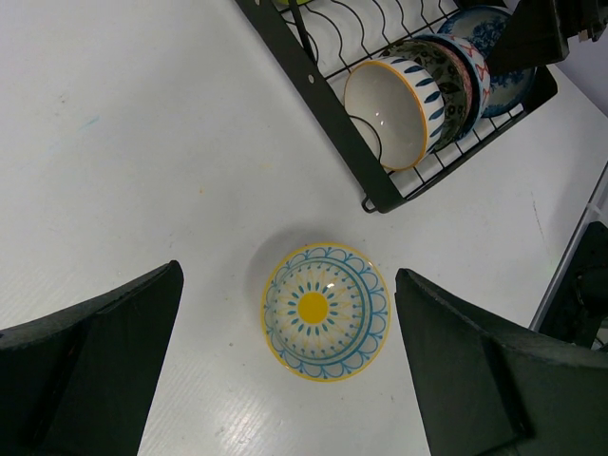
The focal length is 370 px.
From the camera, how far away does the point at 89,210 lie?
0.339m

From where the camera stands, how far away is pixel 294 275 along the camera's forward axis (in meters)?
0.362

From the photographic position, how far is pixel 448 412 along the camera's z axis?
94 mm

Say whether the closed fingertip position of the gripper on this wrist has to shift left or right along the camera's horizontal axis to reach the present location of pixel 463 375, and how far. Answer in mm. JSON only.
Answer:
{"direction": "right", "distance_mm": 43}

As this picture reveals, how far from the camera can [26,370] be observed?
0.220 ft

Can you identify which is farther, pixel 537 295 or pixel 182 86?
pixel 537 295

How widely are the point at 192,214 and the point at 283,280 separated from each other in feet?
0.364

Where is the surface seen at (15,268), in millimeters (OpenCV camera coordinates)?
(-246, 32, 314)

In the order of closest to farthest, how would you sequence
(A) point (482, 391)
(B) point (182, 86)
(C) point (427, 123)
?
1. (A) point (482, 391)
2. (C) point (427, 123)
3. (B) point (182, 86)

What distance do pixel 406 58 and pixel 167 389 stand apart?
1.231ft

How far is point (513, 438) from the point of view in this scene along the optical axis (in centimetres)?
6.7

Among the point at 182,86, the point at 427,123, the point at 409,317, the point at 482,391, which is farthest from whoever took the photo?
the point at 182,86

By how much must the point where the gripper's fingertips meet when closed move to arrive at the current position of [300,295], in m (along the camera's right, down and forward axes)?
(0.004, 0.047, 0.221)

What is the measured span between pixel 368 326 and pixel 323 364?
0.185 ft

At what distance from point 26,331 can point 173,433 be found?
0.973 ft

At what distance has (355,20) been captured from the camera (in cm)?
43.7

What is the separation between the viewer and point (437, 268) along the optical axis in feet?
1.419

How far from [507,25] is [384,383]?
1.213ft

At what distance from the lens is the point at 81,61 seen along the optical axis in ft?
1.180

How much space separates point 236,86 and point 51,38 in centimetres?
17.9

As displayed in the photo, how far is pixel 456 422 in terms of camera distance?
0.293ft

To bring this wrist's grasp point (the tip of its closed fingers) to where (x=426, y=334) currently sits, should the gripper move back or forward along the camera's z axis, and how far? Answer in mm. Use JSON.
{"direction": "back", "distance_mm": 38}

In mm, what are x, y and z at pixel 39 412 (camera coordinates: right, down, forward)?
(-51, 35, 71)

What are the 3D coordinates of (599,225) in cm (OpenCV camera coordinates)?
(41.4, -0.7, 51.1)

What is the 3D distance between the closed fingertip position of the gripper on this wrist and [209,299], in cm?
22.7

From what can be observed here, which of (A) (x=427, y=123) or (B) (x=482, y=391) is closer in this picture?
(B) (x=482, y=391)

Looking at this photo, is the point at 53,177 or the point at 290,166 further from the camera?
the point at 290,166
